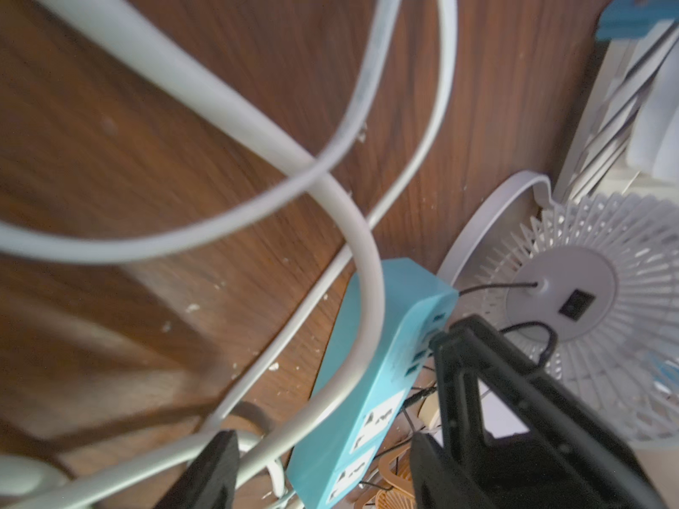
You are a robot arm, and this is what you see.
[INFO] range to the spot at 445,337: 14 centimeters
[INFO] the spot at 584,319-the spot at 500,53 closer to camera: the spot at 500,53
[INFO] the spot at 1,484-the spot at 220,414 closer to camera: the spot at 1,484
[INFO] depth to the spot at 234,59: 6 centimeters
[INFO] the spot at 445,337 ↔ the spot at 1,484 distance: 16 centimeters
[INFO] the spot at 19,362 range from camera: 6 centimeters
